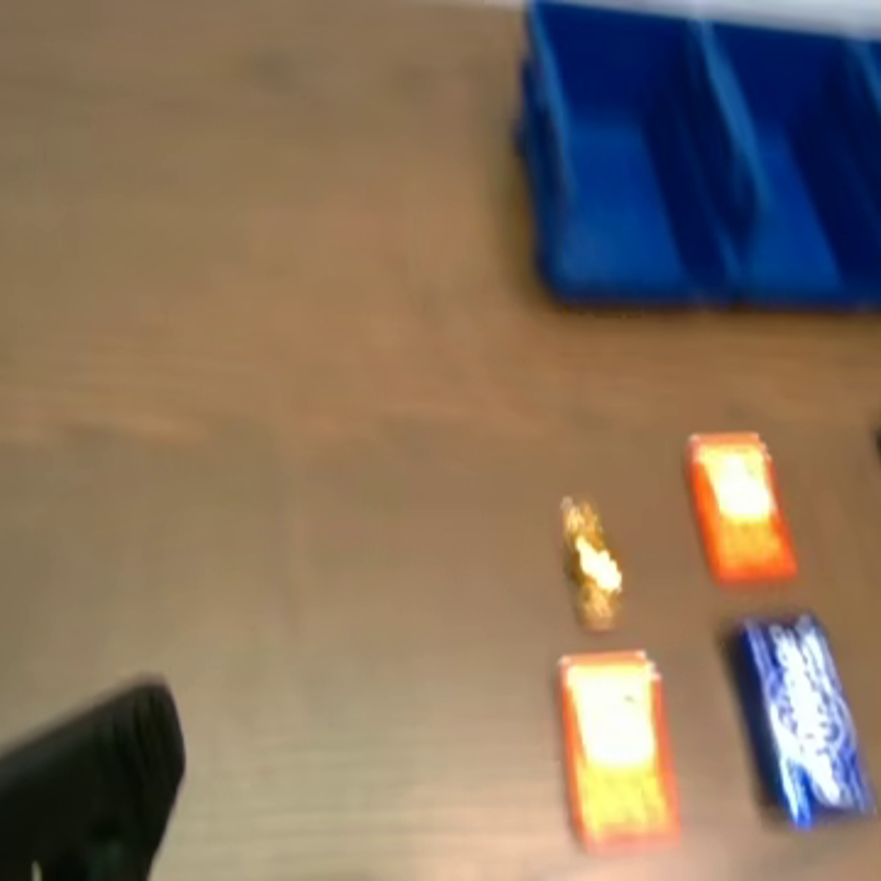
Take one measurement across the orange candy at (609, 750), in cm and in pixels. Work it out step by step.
Real span: about 4.2 cm
Endpoints: (564, 756), (666, 743)
Span in pixels = sqrt((666 - 564)^2 + (756 - 743)^2) = 103 px
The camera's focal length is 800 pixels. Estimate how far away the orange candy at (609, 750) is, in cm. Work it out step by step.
Depth = focal length * real span / span in pixels = 800 * 4.2 / 103 = 32.6 cm
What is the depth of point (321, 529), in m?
0.34
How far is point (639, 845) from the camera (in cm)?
29.9
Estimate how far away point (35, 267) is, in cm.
37.5
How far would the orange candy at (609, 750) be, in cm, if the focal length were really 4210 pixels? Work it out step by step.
Depth = focal length * real span / span in pixels = 4210 * 4.2 / 103 = 171.7 cm
